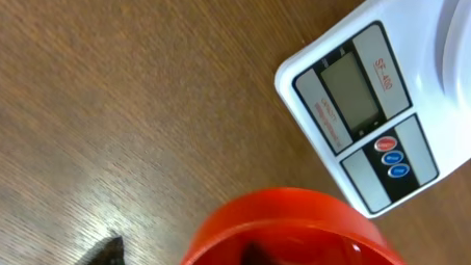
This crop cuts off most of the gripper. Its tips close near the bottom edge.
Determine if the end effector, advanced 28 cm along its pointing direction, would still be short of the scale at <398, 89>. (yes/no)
No.
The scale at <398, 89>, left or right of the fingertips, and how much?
Should be 127 mm to the right.
